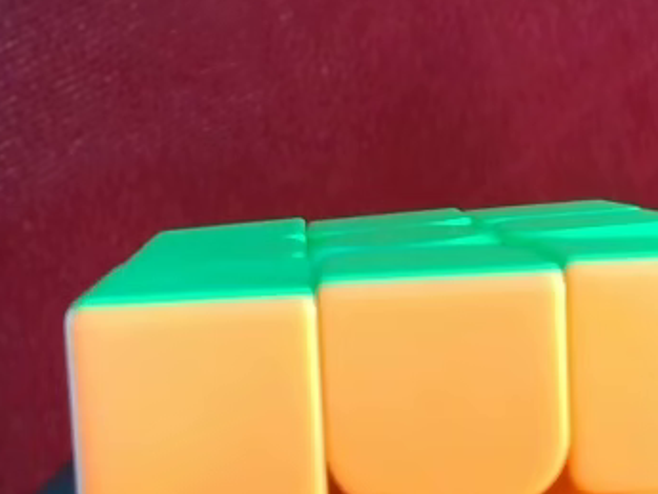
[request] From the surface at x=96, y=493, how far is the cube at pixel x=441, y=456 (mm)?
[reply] 24
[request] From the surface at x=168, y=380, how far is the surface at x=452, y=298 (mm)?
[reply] 21
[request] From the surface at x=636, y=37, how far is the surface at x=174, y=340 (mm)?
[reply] 483
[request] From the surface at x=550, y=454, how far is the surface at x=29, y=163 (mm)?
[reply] 289
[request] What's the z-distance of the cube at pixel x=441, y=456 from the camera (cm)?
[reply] 8.2
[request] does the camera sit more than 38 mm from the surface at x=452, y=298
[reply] Yep.
